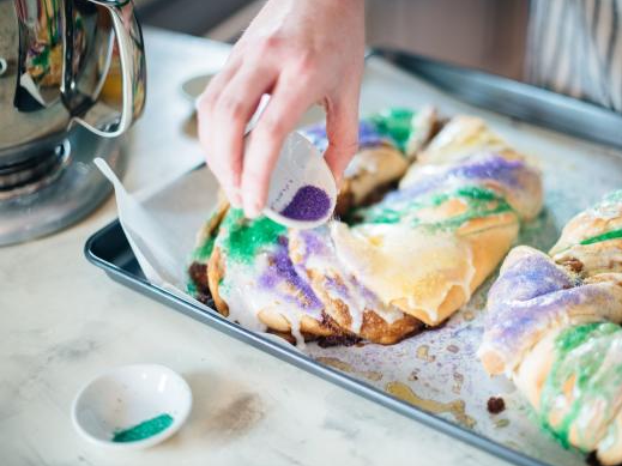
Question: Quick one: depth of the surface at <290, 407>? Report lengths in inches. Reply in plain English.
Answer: The range from the camera to the surface at <290, 407> is 25.7 in.

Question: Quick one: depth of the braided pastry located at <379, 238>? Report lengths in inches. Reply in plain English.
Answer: The range from the camera to the braided pastry located at <379, 238> is 28.8 in.

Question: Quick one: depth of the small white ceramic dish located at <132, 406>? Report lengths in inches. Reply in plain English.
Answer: The range from the camera to the small white ceramic dish located at <132, 406> is 25.3 in.

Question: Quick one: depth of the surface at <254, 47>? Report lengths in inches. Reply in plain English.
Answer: The range from the camera to the surface at <254, 47> is 24.3 in.

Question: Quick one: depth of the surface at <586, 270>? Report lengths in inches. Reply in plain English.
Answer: The range from the camera to the surface at <586, 270> is 27.0 in.

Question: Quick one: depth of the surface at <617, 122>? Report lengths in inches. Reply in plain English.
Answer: The range from the camera to the surface at <617, 122> is 34.3 in.

